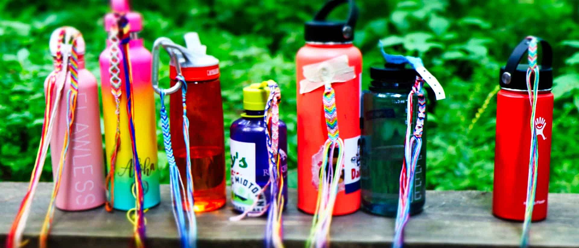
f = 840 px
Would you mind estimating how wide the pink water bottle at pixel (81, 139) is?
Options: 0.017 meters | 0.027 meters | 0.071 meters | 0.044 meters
0.071 meters
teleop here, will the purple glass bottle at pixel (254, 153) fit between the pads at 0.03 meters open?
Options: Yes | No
No
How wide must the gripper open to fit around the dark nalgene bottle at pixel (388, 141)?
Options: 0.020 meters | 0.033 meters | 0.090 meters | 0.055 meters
0.090 meters
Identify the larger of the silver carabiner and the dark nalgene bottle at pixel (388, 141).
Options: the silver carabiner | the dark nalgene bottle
the dark nalgene bottle
